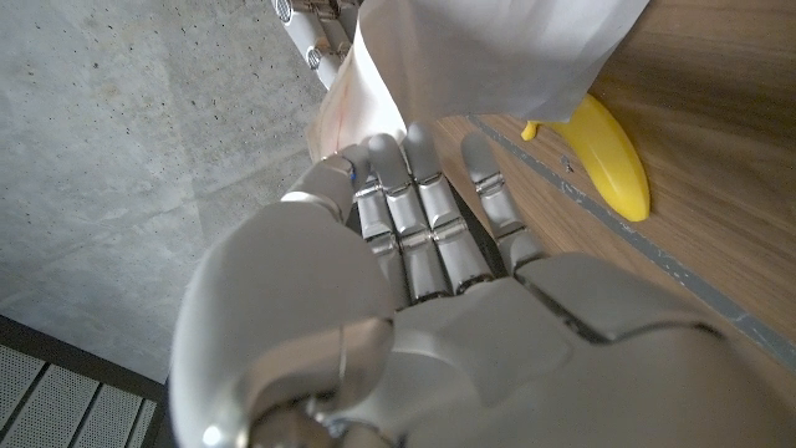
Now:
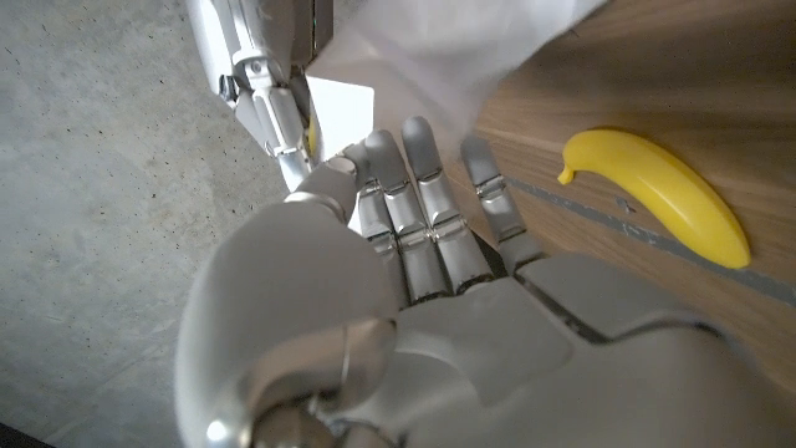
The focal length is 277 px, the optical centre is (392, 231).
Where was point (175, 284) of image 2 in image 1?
[127, 172]
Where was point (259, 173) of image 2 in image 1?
[224, 64]
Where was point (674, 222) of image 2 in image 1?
[594, 183]
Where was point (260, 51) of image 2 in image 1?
out of view
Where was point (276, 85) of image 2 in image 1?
out of view
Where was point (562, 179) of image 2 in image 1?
[525, 135]
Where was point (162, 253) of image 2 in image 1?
[109, 135]
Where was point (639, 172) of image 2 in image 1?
[580, 133]
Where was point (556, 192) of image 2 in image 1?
[517, 143]
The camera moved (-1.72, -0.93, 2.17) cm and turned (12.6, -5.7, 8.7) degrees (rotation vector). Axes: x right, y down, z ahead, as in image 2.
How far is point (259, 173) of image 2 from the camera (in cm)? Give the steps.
In image 1: (224, 64)
Lens distortion: small, but non-square pixels can throw off triangulation
Depth ≈ 78.8 cm
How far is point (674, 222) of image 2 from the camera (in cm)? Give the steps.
In image 1: (594, 183)
Lens distortion: small
Corrected for the turn = (594, 183) rotated by (-12.6, 5.7, -8.7) degrees = (627, 209)
Parallax in x = 627 - 674 = -47 px
Pixels from centre = 627 - 392 = 235 px
Depth = (focal length × move right - pixels from centre × move ahead) / parallax = (277 × (-1.72) - 235 × 2.17) / (-47) = (-476.44 - 509.95) / (-47) = -986.39 / (-47) = 21.0 cm
